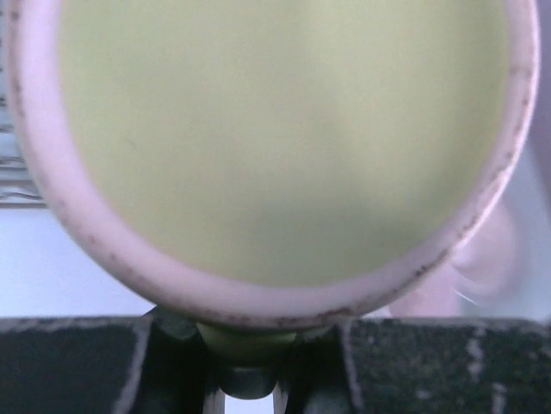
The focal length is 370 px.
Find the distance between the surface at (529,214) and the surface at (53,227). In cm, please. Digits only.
66.6

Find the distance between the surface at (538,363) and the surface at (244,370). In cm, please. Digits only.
5.8

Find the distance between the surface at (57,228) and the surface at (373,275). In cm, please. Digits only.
32.7

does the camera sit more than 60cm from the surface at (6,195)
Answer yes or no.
No.

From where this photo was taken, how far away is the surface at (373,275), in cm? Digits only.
5.5

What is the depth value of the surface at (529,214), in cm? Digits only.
60.5

